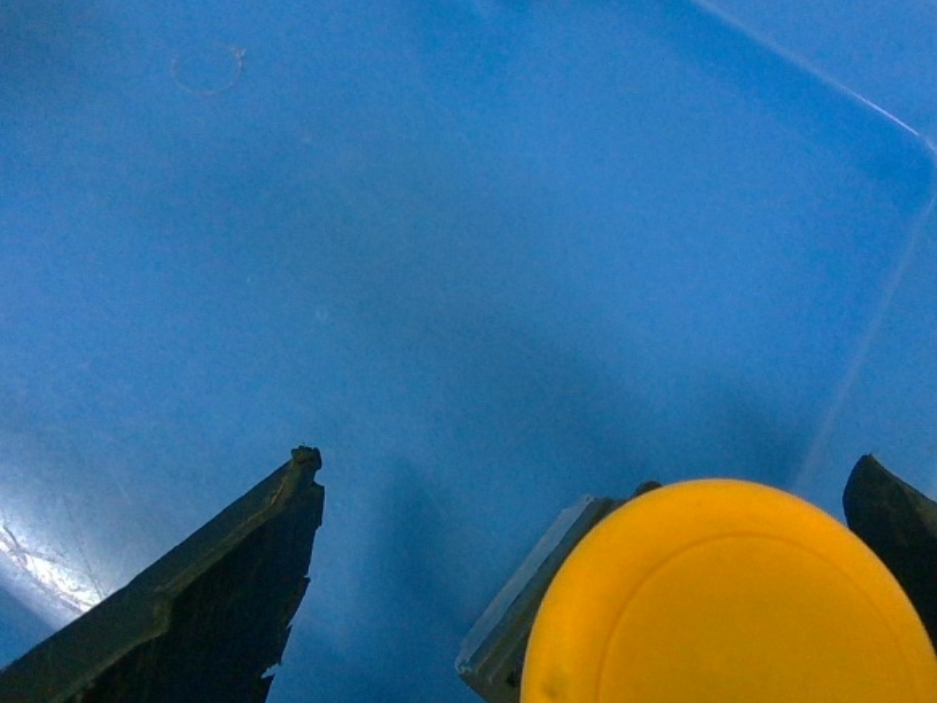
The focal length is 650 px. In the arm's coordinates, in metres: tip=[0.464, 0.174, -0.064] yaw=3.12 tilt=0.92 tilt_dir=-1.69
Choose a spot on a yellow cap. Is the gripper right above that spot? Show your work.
Yellow cap: at (740, 608)
Going straight down, the gripper lands at: (550, 508)
Gap right in the image ≈ 0.007 m
Gap up in the image ≈ -0.018 m
Image right, in the arm's axes = (cos(yaw), sin(yaw)) = (cos(3.12), sin(3.12)) = (-1.000, 0.022)
Image up, in the arm's axes = (-sin(yaw), cos(yaw)) = (-0.022, -1.000)
Move = gap right × image right + gap up × image up = 0.007 × (-1.000, 0.022) + (-0.018) × (-0.022, -1.000) = (-0.007, 0.018) m
Goal = tip + move = (0.464, 0.174) + (-0.007, 0.018) = (0.457, 0.192) m
Distance to move = √((-0.007)² + 0.018²) = 0.019 m
Lined up (within 0.02 m)? 0.019 < 0.02, so yes
